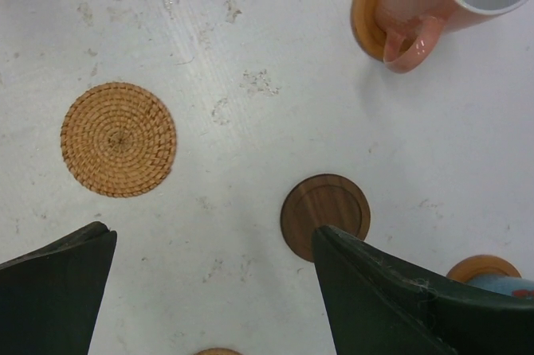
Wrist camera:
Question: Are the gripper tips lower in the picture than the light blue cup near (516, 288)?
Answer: No.

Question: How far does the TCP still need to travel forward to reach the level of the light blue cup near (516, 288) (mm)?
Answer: Approximately 44 mm.

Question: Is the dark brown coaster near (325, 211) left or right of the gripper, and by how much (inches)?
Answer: Right by 4.3 in.

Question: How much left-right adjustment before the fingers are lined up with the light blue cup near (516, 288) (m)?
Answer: Right by 0.265 m.

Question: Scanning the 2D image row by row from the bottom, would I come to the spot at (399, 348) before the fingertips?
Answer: Yes.

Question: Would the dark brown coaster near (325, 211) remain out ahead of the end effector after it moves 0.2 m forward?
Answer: No.

